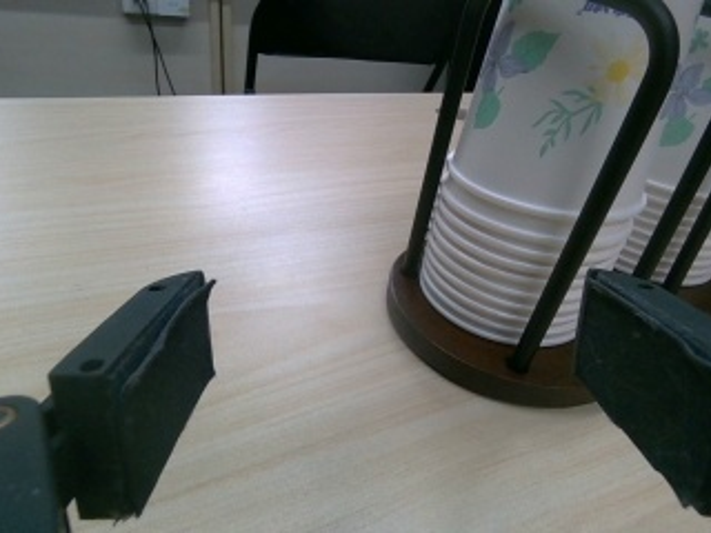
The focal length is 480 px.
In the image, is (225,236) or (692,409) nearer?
(692,409)

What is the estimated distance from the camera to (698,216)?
8.06 inches

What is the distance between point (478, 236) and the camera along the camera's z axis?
0.552 feet

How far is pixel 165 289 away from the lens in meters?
0.08

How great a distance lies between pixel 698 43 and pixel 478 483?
19.3cm

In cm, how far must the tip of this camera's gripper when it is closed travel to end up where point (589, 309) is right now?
4.3

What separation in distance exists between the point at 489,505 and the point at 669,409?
0.09 metres

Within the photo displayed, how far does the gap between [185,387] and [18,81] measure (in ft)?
4.84

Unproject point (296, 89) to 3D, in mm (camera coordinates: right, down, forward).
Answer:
(-184, -549, 1494)

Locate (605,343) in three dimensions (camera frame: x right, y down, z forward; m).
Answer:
(0.044, 0.014, 0.086)

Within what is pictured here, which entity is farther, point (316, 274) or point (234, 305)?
point (316, 274)

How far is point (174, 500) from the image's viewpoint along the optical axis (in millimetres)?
131

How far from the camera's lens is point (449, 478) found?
0.15m

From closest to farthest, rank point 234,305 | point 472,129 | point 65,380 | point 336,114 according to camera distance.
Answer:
point 65,380
point 472,129
point 234,305
point 336,114

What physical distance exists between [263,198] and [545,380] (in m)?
0.19

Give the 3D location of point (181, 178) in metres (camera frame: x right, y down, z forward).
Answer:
(-0.110, -0.055, 0.301)

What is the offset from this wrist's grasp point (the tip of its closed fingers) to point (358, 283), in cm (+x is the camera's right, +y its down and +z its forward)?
(-0.6, 0.0, 11.4)

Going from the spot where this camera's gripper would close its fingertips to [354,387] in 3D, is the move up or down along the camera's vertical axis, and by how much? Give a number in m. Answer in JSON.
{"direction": "down", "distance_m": 0.036}

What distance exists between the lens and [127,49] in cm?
127.7

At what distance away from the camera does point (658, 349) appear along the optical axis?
2.90 inches

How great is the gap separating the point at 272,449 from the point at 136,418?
0.09 meters

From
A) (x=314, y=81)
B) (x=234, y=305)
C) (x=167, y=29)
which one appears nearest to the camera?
(x=234, y=305)

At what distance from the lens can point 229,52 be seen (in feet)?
4.61

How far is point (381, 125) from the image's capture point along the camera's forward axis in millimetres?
442

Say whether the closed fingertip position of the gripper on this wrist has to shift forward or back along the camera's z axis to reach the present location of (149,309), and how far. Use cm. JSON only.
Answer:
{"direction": "back", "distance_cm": 3.9}

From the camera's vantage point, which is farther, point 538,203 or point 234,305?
point 234,305

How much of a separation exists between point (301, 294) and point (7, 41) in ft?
4.47
